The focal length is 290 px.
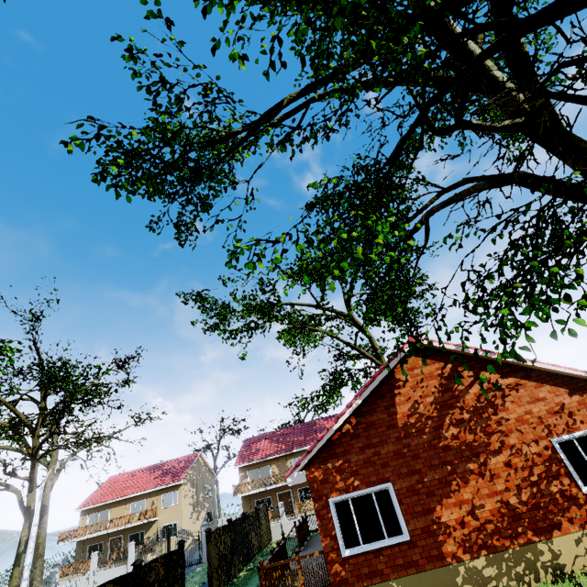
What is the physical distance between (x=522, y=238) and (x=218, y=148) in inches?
415

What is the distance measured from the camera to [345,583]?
8.13 m

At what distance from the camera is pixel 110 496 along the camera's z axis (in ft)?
118

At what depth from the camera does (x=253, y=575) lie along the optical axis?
1516 cm

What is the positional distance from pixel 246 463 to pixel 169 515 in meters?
10.5

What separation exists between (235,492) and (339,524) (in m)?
28.6

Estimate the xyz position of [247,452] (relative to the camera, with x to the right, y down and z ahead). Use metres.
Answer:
(-5.85, 20.11, 37.09)

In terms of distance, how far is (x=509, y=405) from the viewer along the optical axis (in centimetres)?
955

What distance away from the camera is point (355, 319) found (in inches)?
1394

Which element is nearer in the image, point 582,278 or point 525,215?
point 582,278

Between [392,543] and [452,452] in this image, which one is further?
[452,452]

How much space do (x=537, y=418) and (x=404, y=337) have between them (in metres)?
8.23

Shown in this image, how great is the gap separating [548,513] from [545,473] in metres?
0.98

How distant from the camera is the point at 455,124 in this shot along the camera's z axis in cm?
874

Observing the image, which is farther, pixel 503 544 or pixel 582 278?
pixel 503 544

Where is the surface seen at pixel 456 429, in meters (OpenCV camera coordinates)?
(5.26, 4.40, 9.48)

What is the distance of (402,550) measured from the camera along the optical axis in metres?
8.27

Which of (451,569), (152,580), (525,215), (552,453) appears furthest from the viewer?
(152,580)

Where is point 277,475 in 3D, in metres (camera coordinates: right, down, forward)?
(-1.73, 19.66, 31.69)

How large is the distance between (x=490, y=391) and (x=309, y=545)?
11.7 m

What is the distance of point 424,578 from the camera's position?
7.93 m

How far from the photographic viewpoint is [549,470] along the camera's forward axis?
8.59 metres

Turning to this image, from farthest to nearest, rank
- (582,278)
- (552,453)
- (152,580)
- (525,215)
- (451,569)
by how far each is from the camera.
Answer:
(152,580)
(552,453)
(451,569)
(525,215)
(582,278)
